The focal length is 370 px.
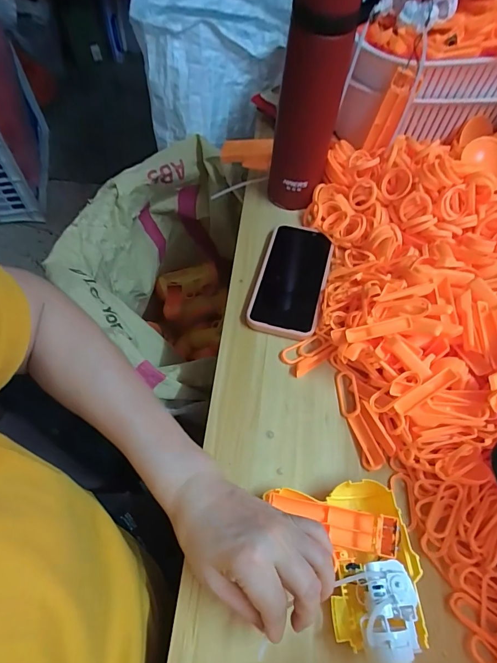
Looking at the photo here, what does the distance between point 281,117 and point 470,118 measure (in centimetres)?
25.8

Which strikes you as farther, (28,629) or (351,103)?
(351,103)

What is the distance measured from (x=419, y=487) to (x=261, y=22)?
0.923 m

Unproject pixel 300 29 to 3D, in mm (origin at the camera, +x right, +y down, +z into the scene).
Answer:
(48, -268, 418)

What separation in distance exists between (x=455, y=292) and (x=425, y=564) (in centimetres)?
26.7

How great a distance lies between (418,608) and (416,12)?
0.637 metres

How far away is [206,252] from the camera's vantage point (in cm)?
84.5

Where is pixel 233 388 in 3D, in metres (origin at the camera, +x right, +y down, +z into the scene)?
(-0.017, 0.068, 0.401)

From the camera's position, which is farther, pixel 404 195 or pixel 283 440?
pixel 404 195

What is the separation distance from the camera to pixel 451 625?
268mm

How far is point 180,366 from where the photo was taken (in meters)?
0.510

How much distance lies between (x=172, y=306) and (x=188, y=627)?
0.626 m

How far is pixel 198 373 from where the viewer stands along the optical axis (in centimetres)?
50.8

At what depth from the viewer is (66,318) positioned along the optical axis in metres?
0.318

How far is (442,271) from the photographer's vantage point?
40.8cm

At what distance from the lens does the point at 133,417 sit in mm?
290

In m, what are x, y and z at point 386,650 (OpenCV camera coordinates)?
(0.099, 0.229, 0.224)

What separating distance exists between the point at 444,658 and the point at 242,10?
1053mm

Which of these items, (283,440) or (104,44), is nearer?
(283,440)

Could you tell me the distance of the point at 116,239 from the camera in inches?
24.45

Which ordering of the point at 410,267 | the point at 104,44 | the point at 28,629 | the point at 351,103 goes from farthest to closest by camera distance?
1. the point at 104,44
2. the point at 351,103
3. the point at 410,267
4. the point at 28,629

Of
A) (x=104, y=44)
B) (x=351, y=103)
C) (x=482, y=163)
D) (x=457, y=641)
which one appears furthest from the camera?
(x=104, y=44)

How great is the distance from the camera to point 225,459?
34.9cm
